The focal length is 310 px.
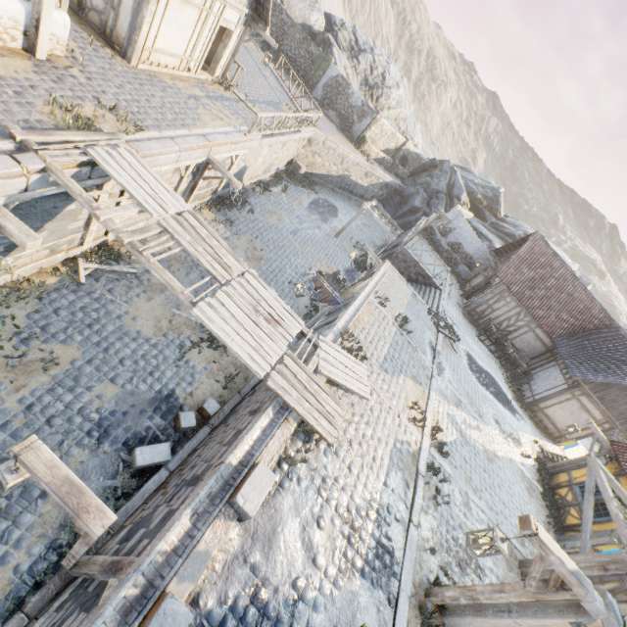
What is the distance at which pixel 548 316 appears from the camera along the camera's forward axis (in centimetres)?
1959

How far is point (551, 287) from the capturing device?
1988cm

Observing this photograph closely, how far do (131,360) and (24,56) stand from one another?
25.7ft

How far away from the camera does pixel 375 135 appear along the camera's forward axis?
29.5m

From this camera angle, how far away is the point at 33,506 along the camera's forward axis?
5.89m

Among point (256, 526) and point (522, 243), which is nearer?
point (256, 526)

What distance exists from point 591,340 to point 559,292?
331 centimetres

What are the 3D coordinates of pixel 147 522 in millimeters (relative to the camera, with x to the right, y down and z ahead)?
(-2965, 3735, 5598)

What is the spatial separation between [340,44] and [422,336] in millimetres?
32827

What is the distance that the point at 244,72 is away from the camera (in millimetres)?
18844

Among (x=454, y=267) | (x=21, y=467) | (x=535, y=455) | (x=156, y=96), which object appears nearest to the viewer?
(x=21, y=467)

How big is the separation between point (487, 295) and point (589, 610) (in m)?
17.7

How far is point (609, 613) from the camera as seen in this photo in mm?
4773

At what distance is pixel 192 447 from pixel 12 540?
11.0ft

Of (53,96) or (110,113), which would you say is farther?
(110,113)

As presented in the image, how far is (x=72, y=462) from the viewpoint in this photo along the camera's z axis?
21.6 ft

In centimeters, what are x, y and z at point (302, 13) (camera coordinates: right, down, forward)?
(-100, -2659, 2777)

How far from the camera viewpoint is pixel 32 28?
294 inches

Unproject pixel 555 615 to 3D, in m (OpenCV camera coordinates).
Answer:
(4.01, 5.00, 5.19)

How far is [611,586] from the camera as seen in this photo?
7418 mm

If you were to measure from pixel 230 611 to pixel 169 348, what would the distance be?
6802 millimetres

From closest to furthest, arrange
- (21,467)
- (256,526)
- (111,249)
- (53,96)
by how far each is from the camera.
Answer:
(21,467) → (256,526) → (53,96) → (111,249)

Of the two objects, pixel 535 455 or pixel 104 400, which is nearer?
pixel 104 400
